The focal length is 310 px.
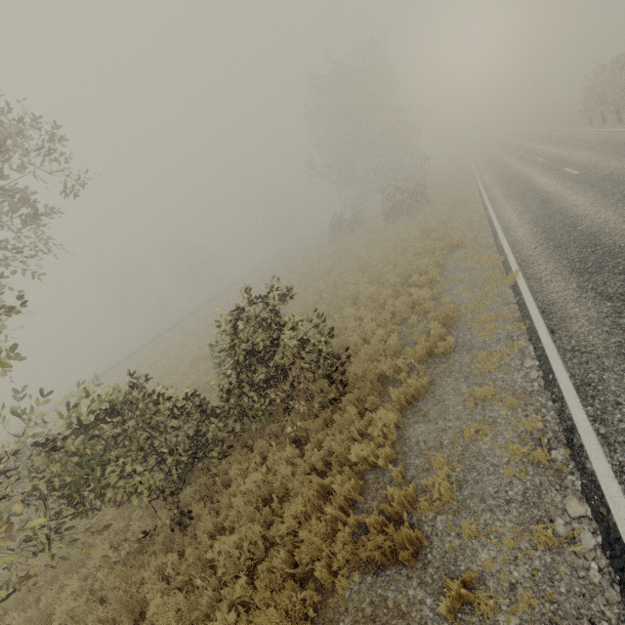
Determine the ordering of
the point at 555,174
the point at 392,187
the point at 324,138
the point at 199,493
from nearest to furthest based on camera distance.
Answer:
the point at 199,493, the point at 555,174, the point at 392,187, the point at 324,138

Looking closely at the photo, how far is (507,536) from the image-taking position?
3.82m

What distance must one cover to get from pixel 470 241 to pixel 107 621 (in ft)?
54.6

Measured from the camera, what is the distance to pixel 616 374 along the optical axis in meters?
4.89

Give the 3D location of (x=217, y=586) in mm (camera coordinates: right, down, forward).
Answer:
(-1644, 4729, 5395)

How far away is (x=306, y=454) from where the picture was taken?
7.08 m

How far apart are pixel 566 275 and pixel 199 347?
20.8 m

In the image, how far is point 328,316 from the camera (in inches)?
606

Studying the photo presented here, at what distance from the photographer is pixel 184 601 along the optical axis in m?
5.09

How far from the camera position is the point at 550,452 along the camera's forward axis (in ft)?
14.9

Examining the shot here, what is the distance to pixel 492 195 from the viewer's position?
19.0 metres

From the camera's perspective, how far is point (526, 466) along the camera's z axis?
4555 millimetres

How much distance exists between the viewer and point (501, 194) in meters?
18.1

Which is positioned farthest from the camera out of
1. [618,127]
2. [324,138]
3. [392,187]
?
[324,138]

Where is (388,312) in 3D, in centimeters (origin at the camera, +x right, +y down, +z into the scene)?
(275, -2, 1138)

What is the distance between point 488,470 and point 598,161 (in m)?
17.0

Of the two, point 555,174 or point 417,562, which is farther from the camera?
point 555,174

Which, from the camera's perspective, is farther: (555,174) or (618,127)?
(618,127)

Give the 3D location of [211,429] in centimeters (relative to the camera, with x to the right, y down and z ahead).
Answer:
(-248, 286, 767)

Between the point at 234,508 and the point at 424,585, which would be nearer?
the point at 424,585

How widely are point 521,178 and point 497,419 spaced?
19173mm

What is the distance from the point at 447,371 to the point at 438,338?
1169 mm
